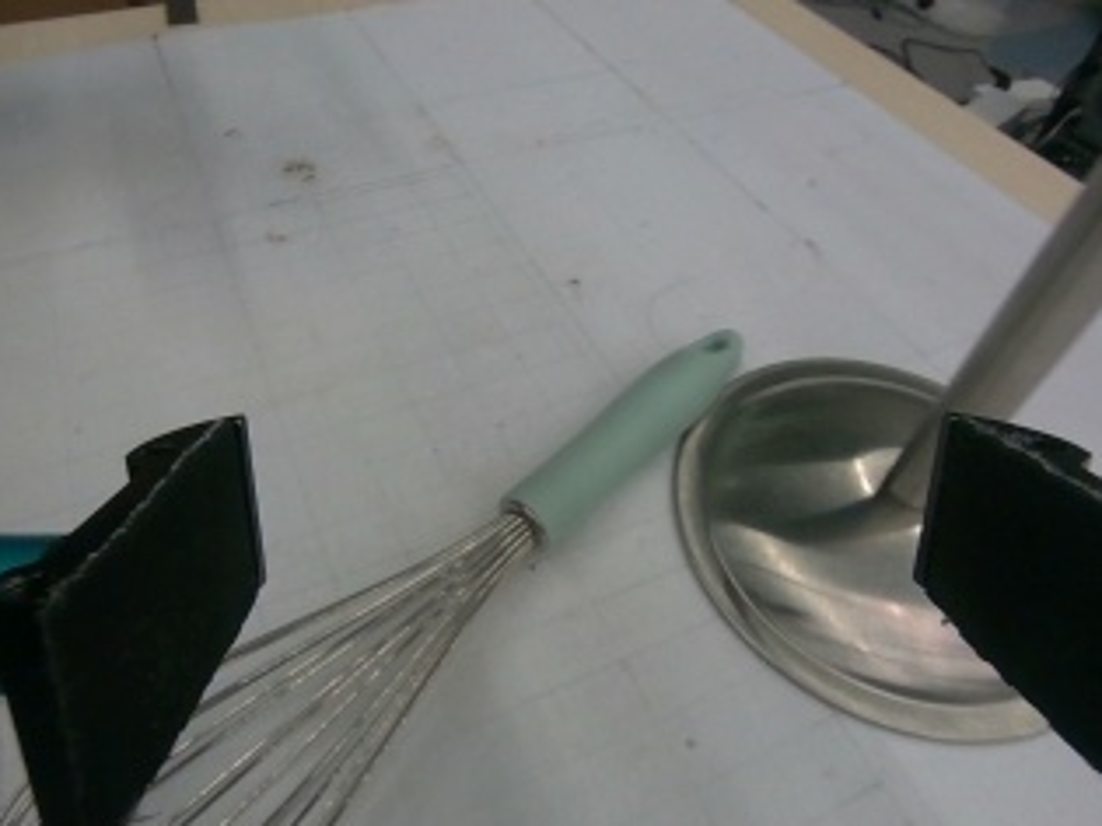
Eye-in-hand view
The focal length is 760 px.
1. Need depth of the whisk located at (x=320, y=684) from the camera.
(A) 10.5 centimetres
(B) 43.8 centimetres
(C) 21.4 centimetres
(C) 21.4 centimetres
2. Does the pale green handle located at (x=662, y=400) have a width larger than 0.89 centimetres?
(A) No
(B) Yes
(B) Yes
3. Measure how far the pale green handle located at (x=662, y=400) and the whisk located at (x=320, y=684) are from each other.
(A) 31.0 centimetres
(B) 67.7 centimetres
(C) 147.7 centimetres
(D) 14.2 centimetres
(D) 14.2 centimetres
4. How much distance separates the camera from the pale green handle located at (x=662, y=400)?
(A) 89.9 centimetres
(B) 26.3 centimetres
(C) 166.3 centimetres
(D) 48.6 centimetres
(B) 26.3 centimetres
